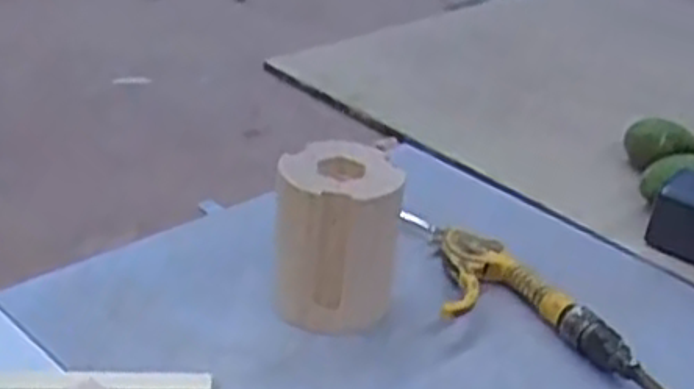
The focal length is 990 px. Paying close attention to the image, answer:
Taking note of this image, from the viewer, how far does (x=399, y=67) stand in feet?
3.40

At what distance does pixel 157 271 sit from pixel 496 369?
9.38 inches

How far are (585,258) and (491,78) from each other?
0.30 metres

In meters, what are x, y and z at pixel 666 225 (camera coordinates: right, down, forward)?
(0.235, 0.023, 0.730)

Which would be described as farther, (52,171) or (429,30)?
(429,30)

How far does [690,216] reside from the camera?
72.9cm

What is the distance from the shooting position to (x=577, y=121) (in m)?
1.00

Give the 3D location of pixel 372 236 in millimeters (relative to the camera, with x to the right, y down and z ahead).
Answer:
(16, 26, 607)

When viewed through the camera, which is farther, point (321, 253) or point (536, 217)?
point (536, 217)

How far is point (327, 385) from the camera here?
0.58 m

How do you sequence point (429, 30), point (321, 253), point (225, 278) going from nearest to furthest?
point (321, 253)
point (225, 278)
point (429, 30)

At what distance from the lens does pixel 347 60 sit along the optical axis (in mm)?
1058

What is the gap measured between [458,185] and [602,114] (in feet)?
0.83

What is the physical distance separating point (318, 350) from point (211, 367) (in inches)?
2.73

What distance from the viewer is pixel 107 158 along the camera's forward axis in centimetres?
82.2

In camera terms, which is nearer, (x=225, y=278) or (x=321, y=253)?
(x=321, y=253)

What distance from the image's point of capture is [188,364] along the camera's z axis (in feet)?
1.93

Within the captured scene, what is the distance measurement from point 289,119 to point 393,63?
18.6cm

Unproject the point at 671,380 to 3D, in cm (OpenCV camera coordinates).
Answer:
(22.1, 12.7, 67.5)

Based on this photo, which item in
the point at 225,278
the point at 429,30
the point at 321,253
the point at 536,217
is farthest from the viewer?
the point at 429,30

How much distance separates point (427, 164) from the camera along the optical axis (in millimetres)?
844

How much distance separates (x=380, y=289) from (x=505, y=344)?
88 millimetres

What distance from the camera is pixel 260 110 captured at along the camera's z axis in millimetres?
911
